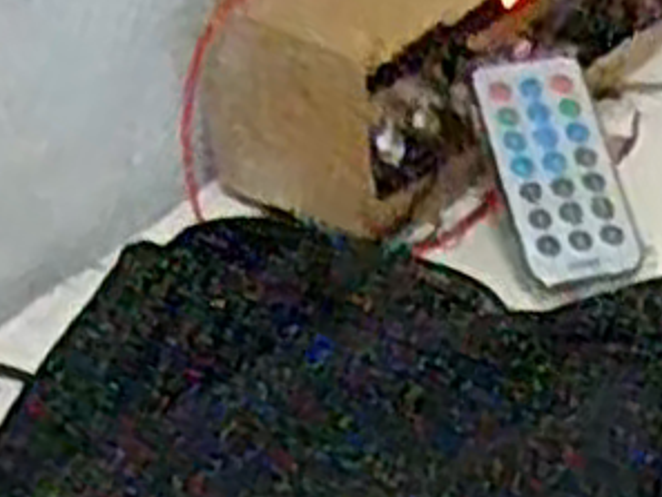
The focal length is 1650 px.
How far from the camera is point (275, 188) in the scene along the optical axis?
57.1cm

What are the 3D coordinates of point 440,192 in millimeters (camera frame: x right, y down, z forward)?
(37, -19, 563)

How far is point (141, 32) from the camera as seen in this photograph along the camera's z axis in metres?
0.57

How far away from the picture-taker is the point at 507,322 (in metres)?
0.42

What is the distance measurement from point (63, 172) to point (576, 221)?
0.17 metres

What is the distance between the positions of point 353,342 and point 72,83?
0.18 metres

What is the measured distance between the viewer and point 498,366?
40.8cm

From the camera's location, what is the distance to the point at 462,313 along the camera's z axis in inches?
16.82

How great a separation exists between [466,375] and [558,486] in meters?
0.04

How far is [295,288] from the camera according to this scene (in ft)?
1.43

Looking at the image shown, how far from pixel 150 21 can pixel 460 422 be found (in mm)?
228

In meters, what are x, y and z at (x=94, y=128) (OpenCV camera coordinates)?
(-0.079, -0.040, 0.562)

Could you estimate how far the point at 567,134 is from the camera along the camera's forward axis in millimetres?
541

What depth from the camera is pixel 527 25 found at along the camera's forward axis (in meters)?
0.59

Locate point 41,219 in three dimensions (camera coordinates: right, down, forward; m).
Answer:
(-0.094, -0.010, 0.553)

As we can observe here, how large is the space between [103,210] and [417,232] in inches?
4.27

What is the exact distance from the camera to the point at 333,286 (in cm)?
43.9
